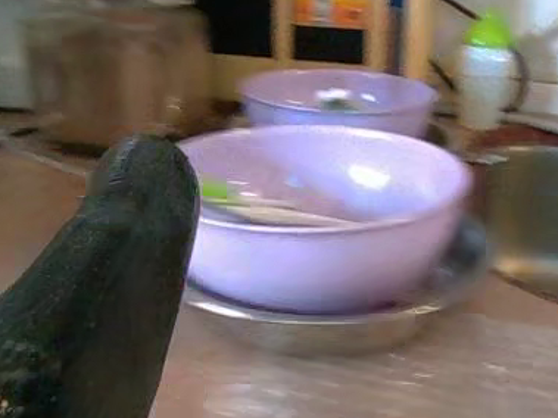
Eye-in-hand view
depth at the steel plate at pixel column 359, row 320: 24 centimeters.
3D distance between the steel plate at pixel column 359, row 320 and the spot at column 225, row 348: 6 centimeters.
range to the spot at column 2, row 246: 35 centimeters.
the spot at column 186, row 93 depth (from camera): 48 centimeters.
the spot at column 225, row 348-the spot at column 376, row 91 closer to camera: The spot at column 225, row 348.
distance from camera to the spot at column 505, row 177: 55 centimeters.
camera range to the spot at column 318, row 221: 27 centimeters.
